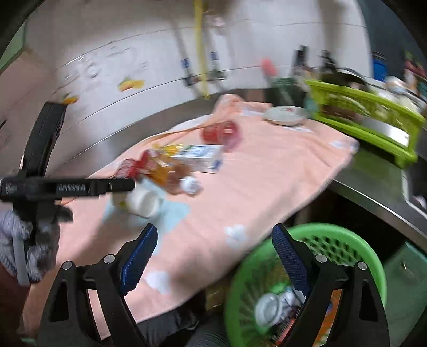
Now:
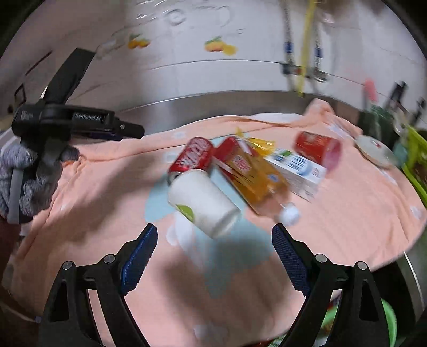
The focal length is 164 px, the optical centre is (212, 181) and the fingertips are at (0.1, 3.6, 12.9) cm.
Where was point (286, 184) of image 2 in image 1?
[183, 166]
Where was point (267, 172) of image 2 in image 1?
[166, 163]
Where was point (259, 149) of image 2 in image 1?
[169, 152]
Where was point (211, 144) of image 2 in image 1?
[134, 160]
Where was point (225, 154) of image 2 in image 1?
[143, 163]
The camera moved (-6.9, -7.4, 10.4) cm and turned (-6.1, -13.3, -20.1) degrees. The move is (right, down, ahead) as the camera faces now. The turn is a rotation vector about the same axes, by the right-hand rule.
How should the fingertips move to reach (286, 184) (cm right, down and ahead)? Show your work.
Match in image 1: (183, 166)
Lens distortion: too large to triangulate
Depth ≈ 20.9 cm
Right of the camera ≈ 10.1 cm
Down from the camera ≈ 0.4 cm
From the fingertips = (right, down, depth) − fingertips = (10.1, 0.4, 20.9) − (0.1, 3.6, 12.9) = (10.0, -3.2, 8.0) cm
Between the fingers? no
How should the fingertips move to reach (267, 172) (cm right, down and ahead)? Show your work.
Match in image 1: (166, 163)
Lens distortion: too large to triangulate
Depth ≈ 21.8 cm
Right of the camera ≈ 7.6 cm
Down from the camera ≈ -1.3 cm
From the fingertips = (right, down, depth) − fingertips = (7.6, -1.3, 21.8) − (0.1, 3.6, 12.9) = (7.5, -4.9, 8.9) cm
Between the fingers? no
